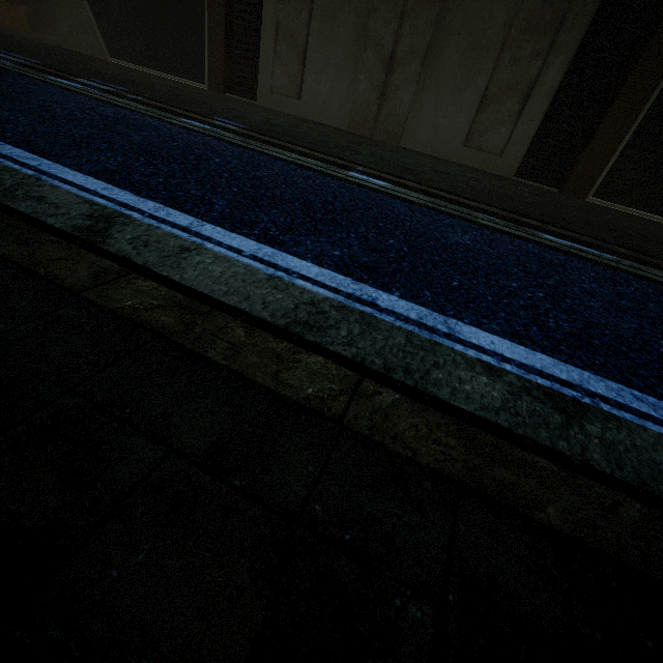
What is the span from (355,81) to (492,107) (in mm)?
3602

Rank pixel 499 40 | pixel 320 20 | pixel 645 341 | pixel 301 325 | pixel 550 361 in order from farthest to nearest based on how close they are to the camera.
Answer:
1. pixel 320 20
2. pixel 499 40
3. pixel 645 341
4. pixel 550 361
5. pixel 301 325

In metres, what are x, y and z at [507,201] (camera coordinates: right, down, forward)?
(2.95, -2.18, 5.57)

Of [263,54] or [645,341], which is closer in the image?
[645,341]

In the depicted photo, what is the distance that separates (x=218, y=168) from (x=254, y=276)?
2.35 metres

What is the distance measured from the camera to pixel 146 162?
127 inches

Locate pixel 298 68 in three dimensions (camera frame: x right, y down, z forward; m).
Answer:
(-0.91, -7.32, 9.24)

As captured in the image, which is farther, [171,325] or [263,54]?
[263,54]

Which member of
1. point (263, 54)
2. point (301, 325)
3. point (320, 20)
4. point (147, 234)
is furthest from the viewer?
point (263, 54)

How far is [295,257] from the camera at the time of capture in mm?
2227

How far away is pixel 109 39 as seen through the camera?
1109 centimetres

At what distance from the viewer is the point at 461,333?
1895 mm

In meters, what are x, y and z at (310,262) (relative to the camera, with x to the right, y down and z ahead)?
(-0.14, -0.46, 2.21)

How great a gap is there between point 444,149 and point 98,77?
27.3 feet

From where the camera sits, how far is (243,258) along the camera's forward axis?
2.06m

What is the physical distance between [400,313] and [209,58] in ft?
40.2

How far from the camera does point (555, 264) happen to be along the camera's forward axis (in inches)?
133

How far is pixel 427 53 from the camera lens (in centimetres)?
806

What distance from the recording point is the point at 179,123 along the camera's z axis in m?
5.18

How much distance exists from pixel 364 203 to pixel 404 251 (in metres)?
1.24

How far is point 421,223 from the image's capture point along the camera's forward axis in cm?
356

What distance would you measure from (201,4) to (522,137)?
969 centimetres

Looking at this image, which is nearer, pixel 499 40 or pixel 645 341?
pixel 645 341
